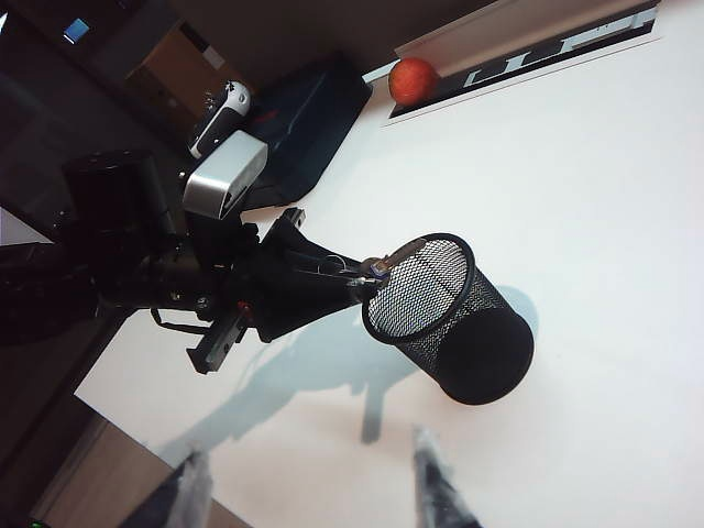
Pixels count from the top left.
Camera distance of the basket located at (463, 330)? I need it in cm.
32.8 cm.

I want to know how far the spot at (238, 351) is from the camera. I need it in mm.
647 mm.

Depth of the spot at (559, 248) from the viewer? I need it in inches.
16.2 in.

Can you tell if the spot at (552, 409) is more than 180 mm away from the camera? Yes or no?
Yes.

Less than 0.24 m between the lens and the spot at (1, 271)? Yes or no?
No.

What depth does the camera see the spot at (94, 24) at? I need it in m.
2.983 m.

